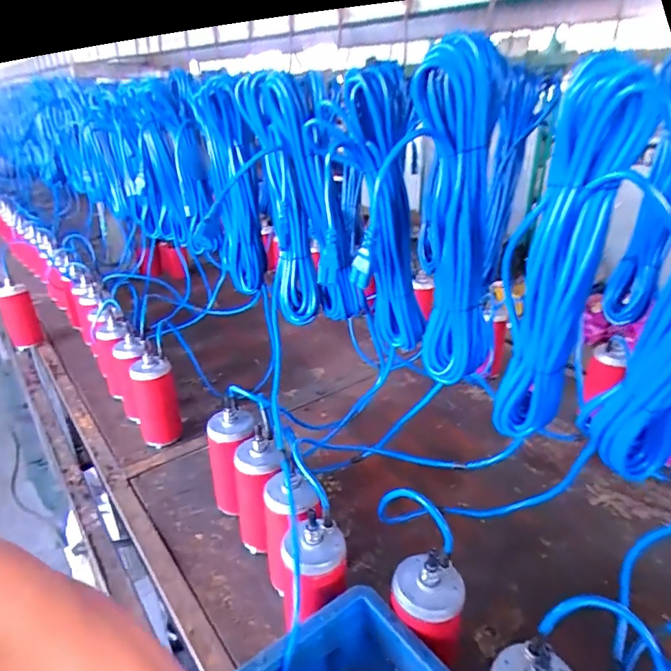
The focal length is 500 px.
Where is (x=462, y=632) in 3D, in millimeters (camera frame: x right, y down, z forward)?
(164, 387, 637)

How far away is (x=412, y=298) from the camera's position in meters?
0.682

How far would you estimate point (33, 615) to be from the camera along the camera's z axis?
0.293 m

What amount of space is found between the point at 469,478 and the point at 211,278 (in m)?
1.003

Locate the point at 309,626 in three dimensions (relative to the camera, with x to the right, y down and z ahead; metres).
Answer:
(-0.027, 0.301, 0.504)

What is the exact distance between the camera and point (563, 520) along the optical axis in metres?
0.819

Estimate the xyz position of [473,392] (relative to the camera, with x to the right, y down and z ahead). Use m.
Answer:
(0.313, 0.130, 1.131)

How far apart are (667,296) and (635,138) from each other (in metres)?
0.120

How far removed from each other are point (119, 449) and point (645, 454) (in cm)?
92.8

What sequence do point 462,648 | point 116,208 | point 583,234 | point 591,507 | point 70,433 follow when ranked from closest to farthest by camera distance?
1. point 583,234
2. point 462,648
3. point 591,507
4. point 70,433
5. point 116,208

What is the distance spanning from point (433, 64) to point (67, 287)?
1.260m

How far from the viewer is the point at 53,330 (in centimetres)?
151.6

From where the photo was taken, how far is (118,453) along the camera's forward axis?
1001 mm

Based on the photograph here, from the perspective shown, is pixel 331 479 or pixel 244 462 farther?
pixel 331 479

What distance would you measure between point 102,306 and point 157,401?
294 millimetres

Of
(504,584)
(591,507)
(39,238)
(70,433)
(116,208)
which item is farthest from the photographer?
(39,238)

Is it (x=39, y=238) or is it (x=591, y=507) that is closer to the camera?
(x=591, y=507)

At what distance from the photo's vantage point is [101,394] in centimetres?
113.9

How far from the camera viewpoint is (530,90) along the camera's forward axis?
29.34 inches

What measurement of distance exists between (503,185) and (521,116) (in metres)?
0.100

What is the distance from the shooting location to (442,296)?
22.65 inches

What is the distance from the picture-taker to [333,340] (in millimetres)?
1315

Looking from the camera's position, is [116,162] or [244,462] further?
[116,162]
